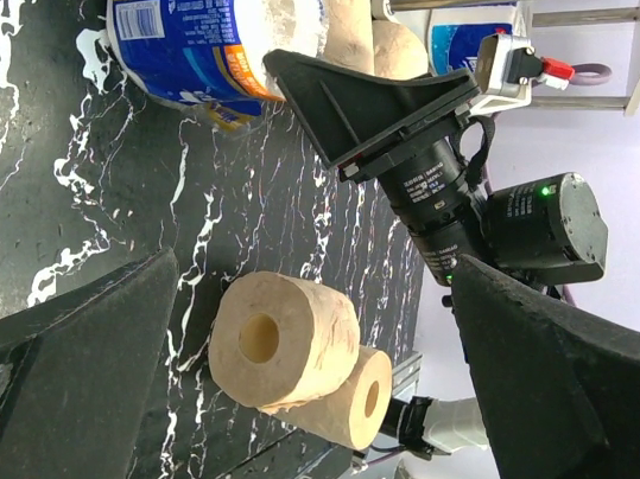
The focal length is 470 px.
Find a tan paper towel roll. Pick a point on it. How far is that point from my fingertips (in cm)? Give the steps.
Where the fingertips would meet: at (310, 262), depth ≈ 14.9 cm
Tan paper towel roll: at (284, 345), depth ≈ 39.0 cm
Ahead = object depth − fingertip depth = 39.0 − 14.9 = 24.1 cm
Right of the fingertips ≈ -2.5 cm
Down from the fingertips ≈ 10.0 cm
Distance = √(ahead² + right² + down²) = √(24.1² + (-2.5)² + 10.0²) = 26.2 cm
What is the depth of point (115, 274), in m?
0.120
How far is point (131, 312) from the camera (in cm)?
11.4
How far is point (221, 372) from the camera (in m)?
0.410
